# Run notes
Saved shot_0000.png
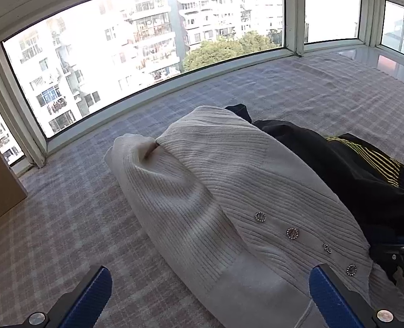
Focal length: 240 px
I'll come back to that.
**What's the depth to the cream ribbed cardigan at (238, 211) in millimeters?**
218 millimeters.

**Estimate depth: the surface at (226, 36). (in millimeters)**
643 millimeters.

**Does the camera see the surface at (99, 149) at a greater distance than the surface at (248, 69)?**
No.

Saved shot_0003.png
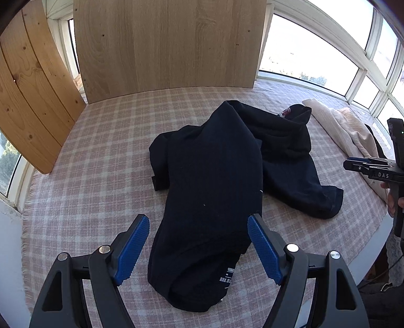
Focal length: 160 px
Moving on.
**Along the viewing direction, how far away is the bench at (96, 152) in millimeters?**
277 millimeters.

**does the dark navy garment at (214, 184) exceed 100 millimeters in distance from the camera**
Yes.

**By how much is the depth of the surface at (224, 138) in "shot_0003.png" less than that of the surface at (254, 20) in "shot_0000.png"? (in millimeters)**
446 millimeters.

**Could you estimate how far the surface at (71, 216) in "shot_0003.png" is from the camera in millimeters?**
195 millimeters.

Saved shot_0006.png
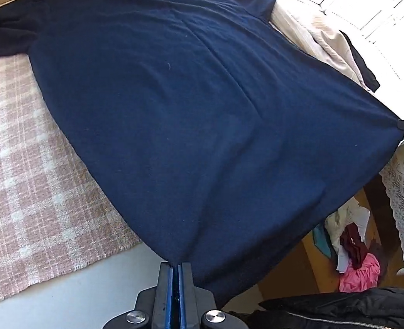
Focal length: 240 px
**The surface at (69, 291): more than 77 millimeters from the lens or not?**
Yes.

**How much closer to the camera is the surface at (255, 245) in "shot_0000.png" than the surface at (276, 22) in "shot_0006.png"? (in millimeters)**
355 millimeters.

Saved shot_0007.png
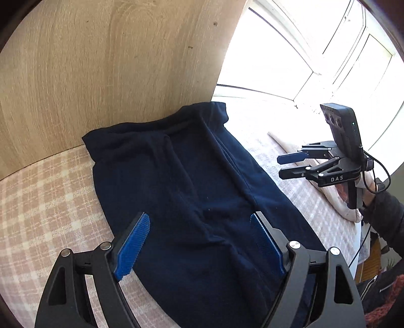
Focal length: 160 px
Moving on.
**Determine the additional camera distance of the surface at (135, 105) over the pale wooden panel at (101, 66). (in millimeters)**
81 millimeters.

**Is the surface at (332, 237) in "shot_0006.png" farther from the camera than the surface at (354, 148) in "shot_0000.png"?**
Yes.

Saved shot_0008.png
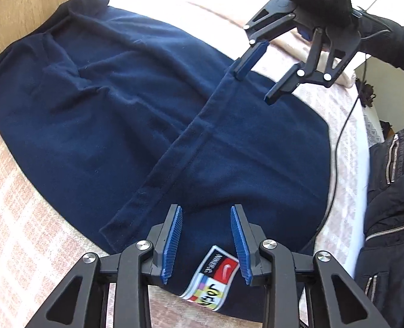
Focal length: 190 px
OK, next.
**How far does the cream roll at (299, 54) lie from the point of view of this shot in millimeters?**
310 millimeters.

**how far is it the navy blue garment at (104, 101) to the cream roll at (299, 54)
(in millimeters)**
389 millimeters.

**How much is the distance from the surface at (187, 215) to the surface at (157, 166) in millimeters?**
46 millimeters.

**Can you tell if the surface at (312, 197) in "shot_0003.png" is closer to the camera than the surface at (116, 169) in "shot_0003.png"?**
Yes.

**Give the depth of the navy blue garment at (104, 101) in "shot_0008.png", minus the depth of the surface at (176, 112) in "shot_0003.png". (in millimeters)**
-206 millimeters.

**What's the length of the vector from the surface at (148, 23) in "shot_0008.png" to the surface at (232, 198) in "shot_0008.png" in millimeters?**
272 millimeters.

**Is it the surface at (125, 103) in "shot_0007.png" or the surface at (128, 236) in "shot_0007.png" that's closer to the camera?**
The surface at (128, 236) in "shot_0007.png".

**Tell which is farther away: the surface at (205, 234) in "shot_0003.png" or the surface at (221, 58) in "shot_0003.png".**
The surface at (221, 58) in "shot_0003.png".

